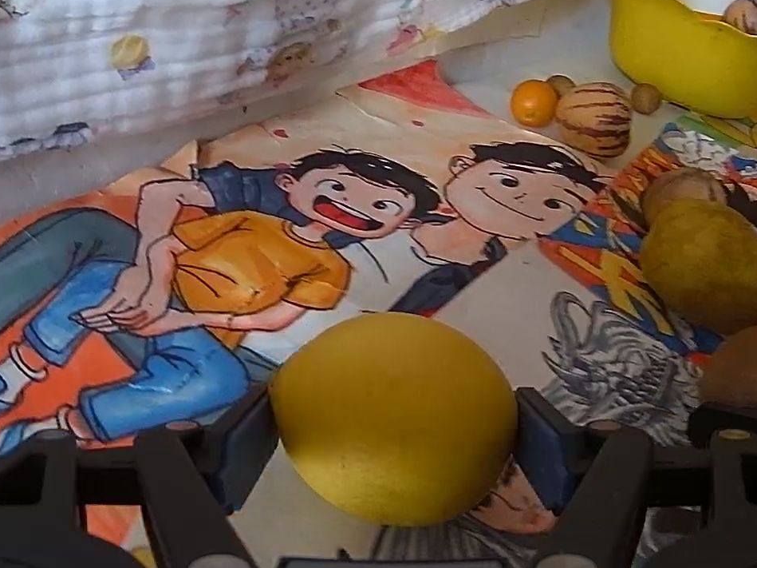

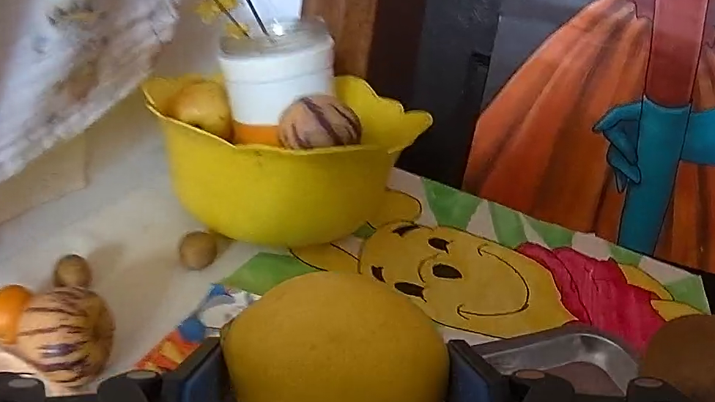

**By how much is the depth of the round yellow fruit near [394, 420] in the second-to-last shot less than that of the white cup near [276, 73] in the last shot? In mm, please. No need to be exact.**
223 mm

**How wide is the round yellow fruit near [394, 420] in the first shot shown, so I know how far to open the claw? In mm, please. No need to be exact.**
55 mm

